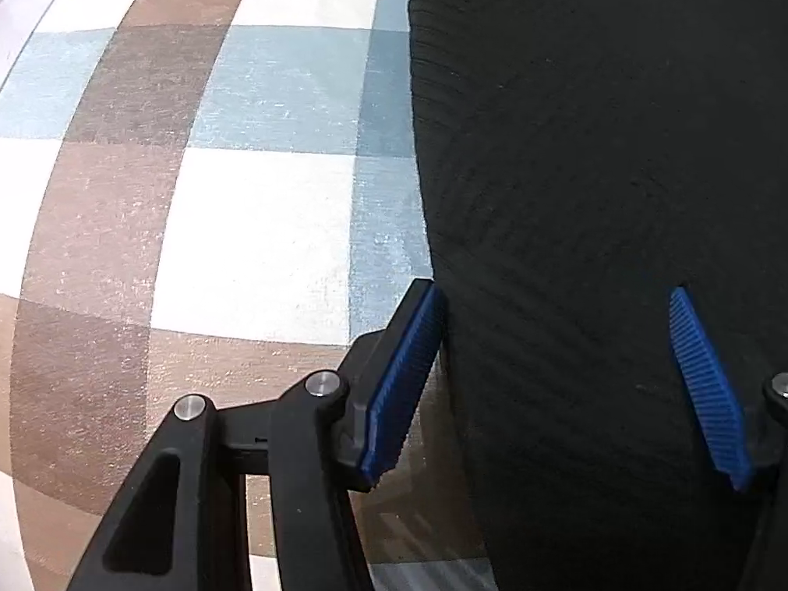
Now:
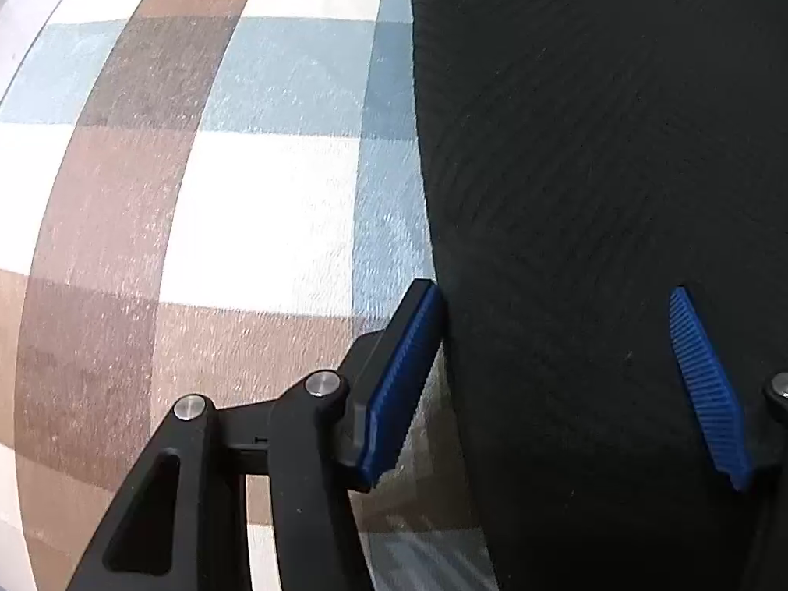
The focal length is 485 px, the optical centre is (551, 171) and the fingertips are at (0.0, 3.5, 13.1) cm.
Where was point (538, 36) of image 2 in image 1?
[540, 47]
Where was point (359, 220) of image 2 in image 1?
[355, 243]
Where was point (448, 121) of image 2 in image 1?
[449, 135]
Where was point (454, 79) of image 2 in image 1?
[454, 90]
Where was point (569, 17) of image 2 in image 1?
[571, 26]
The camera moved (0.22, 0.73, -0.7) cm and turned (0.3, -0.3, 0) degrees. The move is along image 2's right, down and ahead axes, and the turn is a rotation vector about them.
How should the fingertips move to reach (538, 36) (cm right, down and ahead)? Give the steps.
Same point in image 1: (540, 47)
Lens distortion: too large to triangulate
Estimated depth ~ 16.5 cm
Right of the camera = (x - centre x) * depth / focal length = (538 - 551) * 16.5 / 485 = -0.4 cm
Down from the camera = (y - centre y) * depth / focal length = (36 - 171) * 16.5 / 485 = -4.6 cm
Offset = (right, down, depth) - fingertips = (-0.4, -4.6, 16.5) - (0.0, 3.5, 13.1) = (-0.4, -8.1, 3.4) cm
Would closing now pinch that exact spot? no
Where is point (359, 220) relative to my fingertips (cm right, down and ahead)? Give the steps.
Same point in image 1: (355, 243)
Lens distortion: too large to triangulate
Estimated depth ~ 14.8 cm
Right of the camera ~ -6.2 cm
Down from the camera ~ 1.6 cm
Offset = (right, down, depth) - fingertips = (-6.2, 1.6, 14.8) - (0.0, 3.5, 13.1) = (-6.2, -1.9, 1.7) cm
Would closing now pinch that exact spot? no
